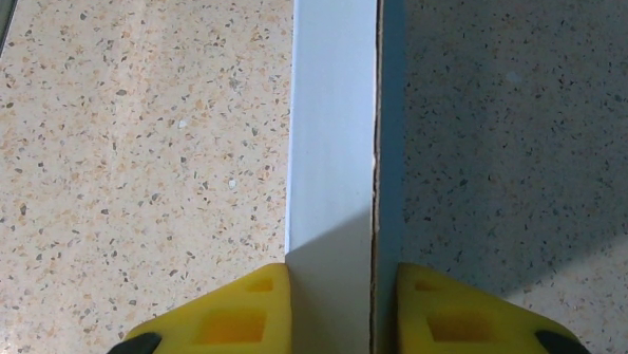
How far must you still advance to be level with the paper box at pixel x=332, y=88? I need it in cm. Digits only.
1.7
